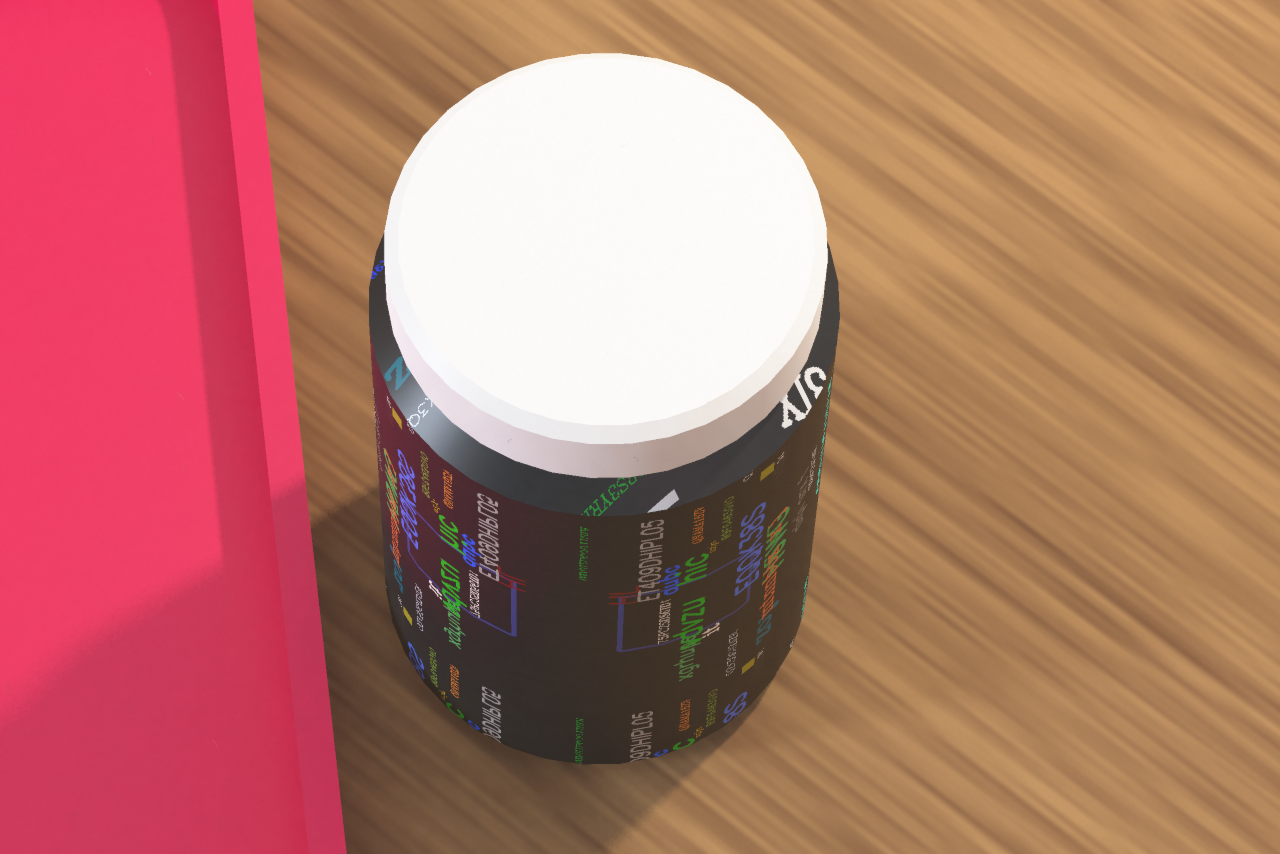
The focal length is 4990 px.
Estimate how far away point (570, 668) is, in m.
0.77
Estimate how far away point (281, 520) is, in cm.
80.8
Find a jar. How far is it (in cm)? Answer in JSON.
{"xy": [601, 404], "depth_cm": 70.3}
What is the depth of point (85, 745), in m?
0.81
